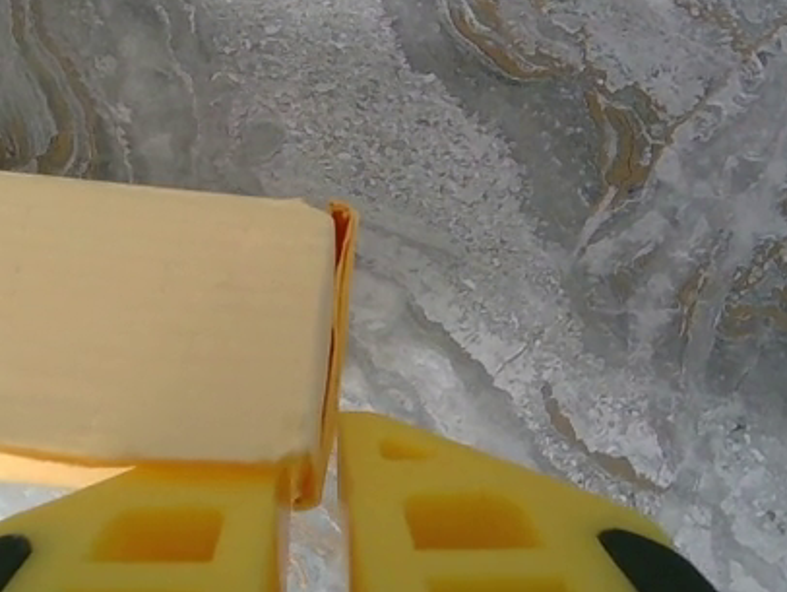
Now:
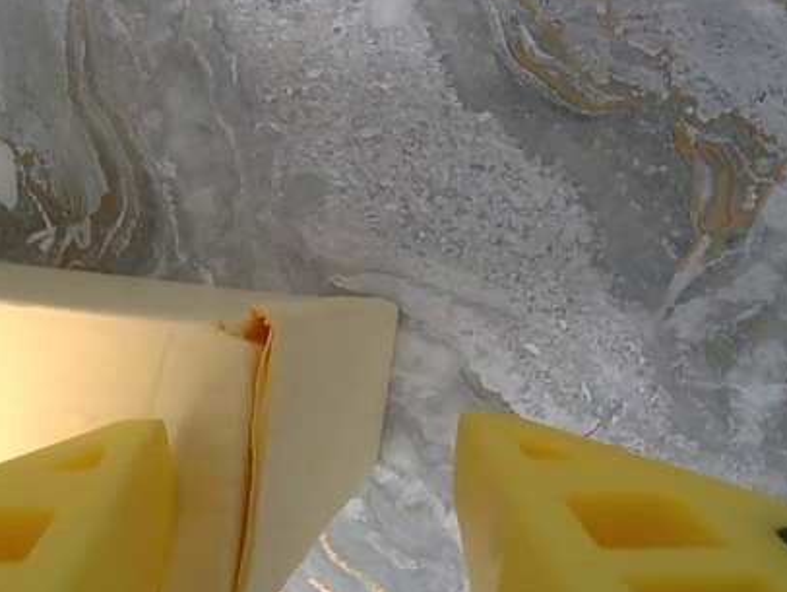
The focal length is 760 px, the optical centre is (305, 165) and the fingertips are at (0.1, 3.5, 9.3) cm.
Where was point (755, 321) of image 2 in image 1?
[648, 257]
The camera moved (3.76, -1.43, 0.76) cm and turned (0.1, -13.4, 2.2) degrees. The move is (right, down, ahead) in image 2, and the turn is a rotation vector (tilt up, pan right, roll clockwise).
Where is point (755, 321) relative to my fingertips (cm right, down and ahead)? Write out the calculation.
Match in image 1: (648, 257)
Lens distortion: small
Without the rotation = (648, 257) rotated by (-0.1, 13.4, -2.2) degrees = (896, 253)
Disparity in x = 896 - 755 = 141 px
Pixels from centre = 896 - 305 = 591 px
Depth = (focal length * move right - pixels from centre * move ahead) / disparity = (760 * 3.76 - 591 * 0.76) / 141 = (2857.6 - 449.16) / 141 = 2408.44 / 141 = 17.1 cm
Right of the camera = (x - centre x) * depth / focal length = (755 - 305) * 17.1 / 760 = 10.1 cm
Down from the camera = (y - centre y) * depth / focal length = (321 - 165) * 17.1 / 760 = 3.5 cm
Offset = (right, down, depth) - fingertips = (10.1, 3.5, 17.1) - (0.1, 3.5, 9.3) = (10.0, 0.0, 7.8) cm
Between the fingers? no
